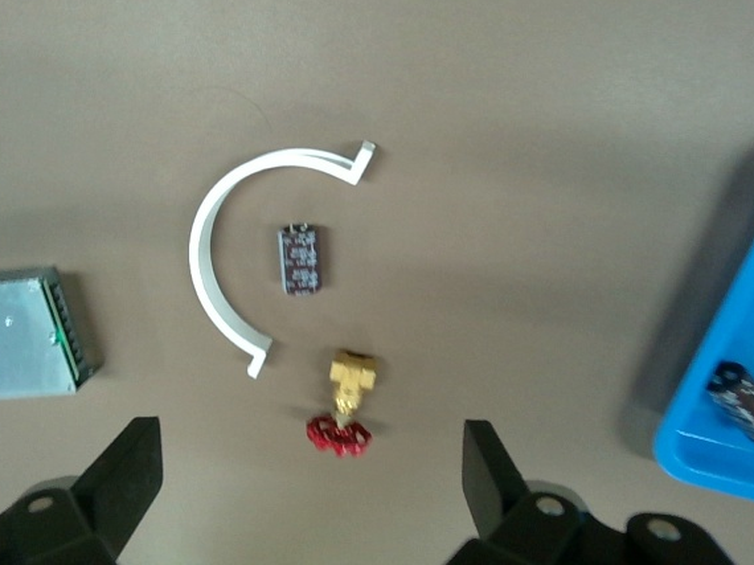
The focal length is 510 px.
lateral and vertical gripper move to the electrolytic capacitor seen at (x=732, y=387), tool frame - right by 28.4 cm, then down by 4.9 cm
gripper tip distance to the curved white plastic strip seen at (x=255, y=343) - 24.1 cm
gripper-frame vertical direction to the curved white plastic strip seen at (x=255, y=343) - down
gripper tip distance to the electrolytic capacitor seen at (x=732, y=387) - 34.5 cm
